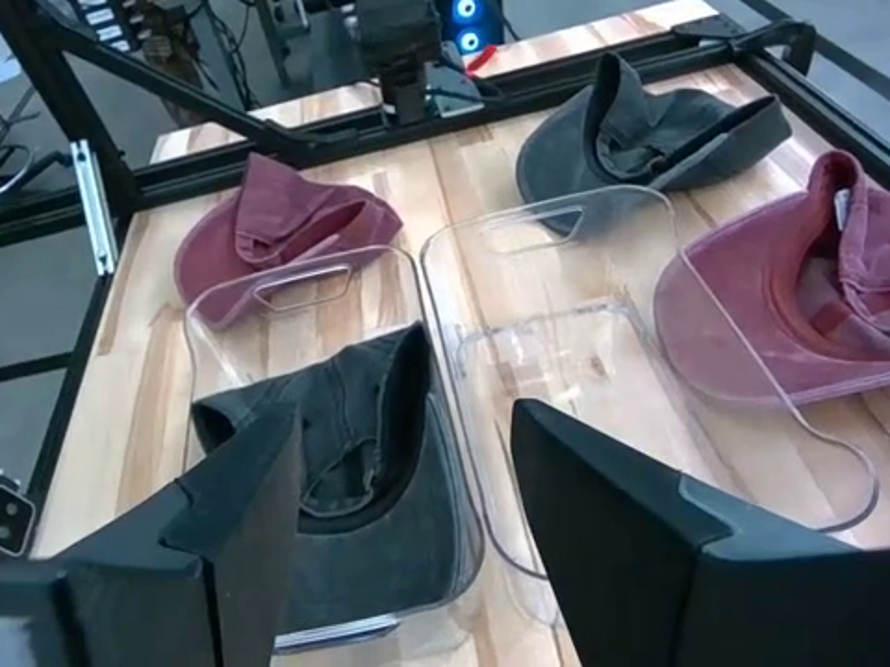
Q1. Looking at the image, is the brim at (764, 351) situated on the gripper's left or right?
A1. Right.

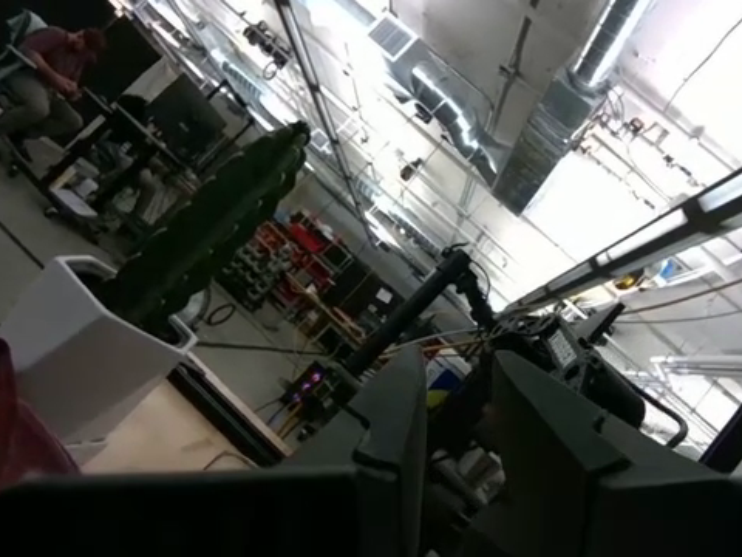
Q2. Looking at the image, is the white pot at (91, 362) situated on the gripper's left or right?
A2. Left.

